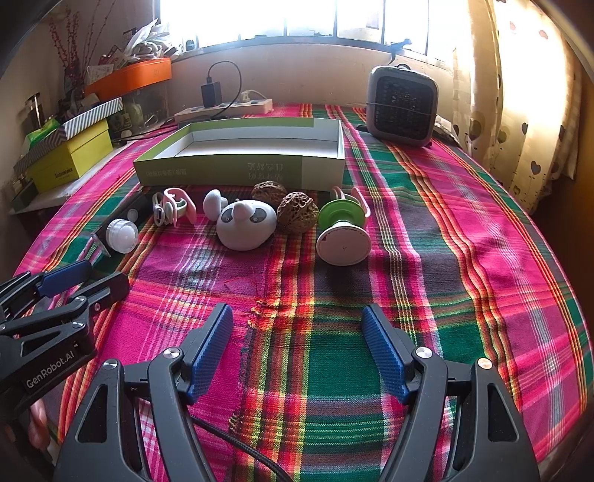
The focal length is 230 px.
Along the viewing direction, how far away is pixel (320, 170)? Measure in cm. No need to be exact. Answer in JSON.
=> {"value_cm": 20}
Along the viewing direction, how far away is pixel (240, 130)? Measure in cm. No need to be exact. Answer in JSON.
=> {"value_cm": 31}
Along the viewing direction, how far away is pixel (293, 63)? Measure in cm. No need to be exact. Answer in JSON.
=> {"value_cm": 49}
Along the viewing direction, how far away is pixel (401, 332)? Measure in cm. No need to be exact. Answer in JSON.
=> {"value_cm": 9}
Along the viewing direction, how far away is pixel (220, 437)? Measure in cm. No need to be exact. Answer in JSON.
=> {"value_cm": 7}
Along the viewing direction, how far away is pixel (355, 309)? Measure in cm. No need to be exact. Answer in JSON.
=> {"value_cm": 13}
